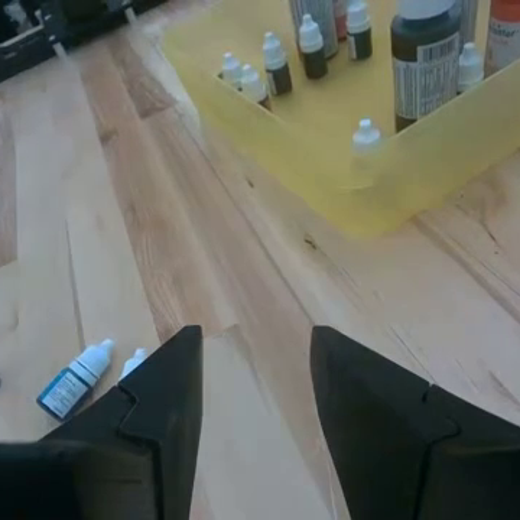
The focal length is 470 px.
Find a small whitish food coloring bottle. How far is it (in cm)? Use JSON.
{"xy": [68, 390], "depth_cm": 24.2}
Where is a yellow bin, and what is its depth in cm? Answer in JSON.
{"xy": [366, 192], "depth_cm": 23.3}
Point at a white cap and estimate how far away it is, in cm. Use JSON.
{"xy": [308, 31], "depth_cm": 36.3}
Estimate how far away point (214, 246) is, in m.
0.30
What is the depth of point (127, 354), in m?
0.26
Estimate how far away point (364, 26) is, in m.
0.36
